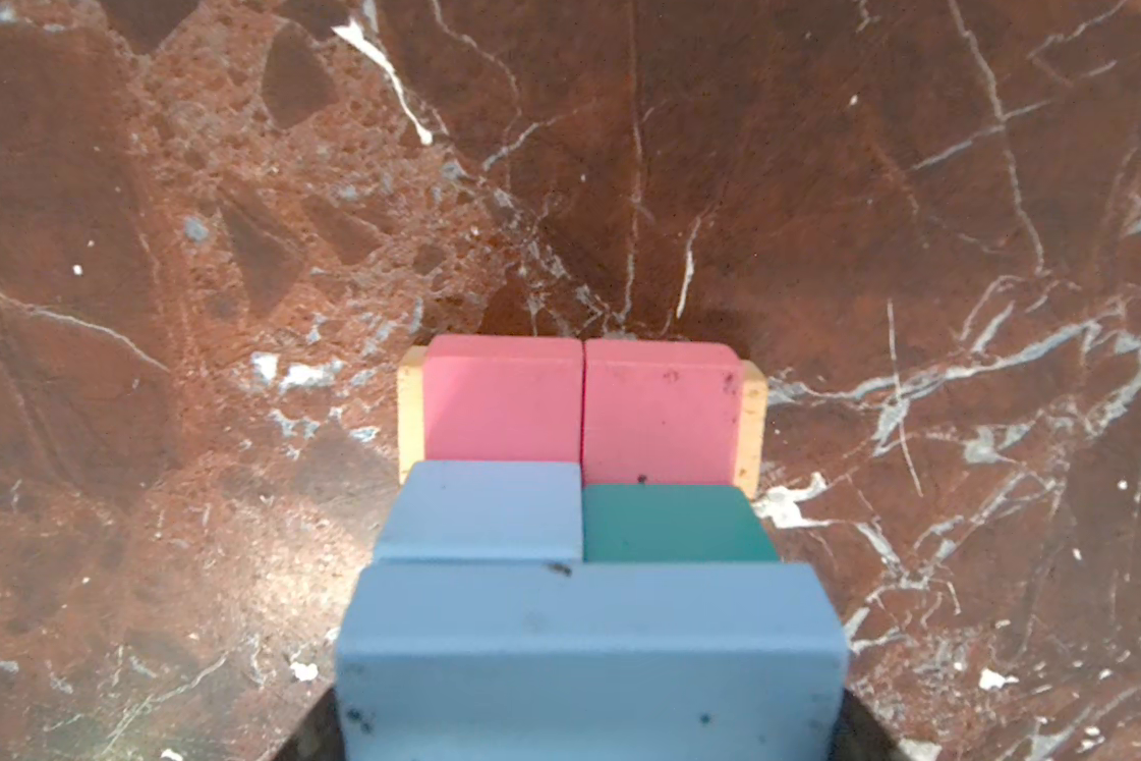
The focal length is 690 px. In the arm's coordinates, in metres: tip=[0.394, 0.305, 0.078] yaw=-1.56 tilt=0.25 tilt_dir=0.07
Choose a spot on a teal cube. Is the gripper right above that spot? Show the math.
Teal cube: at (674, 525)
Going straight down, the gripper lands at: (572, 719)
Offset right in the image ≈ 0.016 m
Offset up in the image ≈ 0.016 m
Image right, in the arm's axes = (cos(yaw), sin(yaw)) = (cos(-1.56), sin(-1.56)) = (0.011, -1.000)
Image up, in the arm's axes = (-sin(yaw), cos(yaw)) = (1.000, 0.011)
Move = offset right × image right + offset up × image up = 0.016 × (0.011, -1.000) + 0.016 × (1.000, 0.011) = (0.016, -0.016) m
Target = tip + move = (0.394, 0.305) + (0.016, -0.016) = (0.410, 0.289) m
Distance to move = √(0.016² + (-0.016)²) = 0.023 m
Lined up (within 0.02 m)? 0.023 ≥ 0.02, so no
